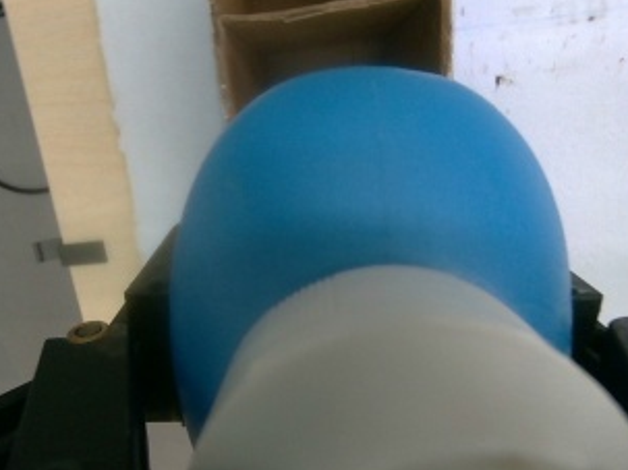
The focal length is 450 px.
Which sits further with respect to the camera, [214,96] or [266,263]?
[214,96]

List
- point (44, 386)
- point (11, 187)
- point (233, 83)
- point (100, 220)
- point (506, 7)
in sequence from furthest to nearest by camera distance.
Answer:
point (11, 187) → point (100, 220) → point (506, 7) → point (233, 83) → point (44, 386)

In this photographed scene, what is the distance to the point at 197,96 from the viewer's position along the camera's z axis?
362 mm

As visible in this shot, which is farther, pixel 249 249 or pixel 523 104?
pixel 523 104

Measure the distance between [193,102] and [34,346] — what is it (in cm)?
109.8

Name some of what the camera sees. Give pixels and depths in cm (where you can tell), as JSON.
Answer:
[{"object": "cardboard divider", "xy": [326, 23]}, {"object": "white ribbed screw cap", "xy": [415, 396], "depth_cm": 5.4}]

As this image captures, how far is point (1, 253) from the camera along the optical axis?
3.581ft

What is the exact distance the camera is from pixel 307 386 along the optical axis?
5.7 centimetres

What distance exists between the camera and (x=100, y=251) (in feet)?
1.335

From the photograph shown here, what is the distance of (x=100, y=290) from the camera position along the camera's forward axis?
0.419 metres

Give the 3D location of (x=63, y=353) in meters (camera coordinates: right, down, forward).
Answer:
(-0.044, 0.021, 0.077)

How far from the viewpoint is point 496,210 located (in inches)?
3.27

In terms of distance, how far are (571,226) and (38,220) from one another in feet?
3.686

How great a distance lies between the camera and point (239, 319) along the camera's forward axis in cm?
8.1

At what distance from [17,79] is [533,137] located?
42.93 inches

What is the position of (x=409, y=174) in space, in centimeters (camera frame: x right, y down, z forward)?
(1.7, -1.1, 8.1)

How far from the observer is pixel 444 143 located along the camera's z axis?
85 millimetres

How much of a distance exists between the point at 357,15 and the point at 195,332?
178mm
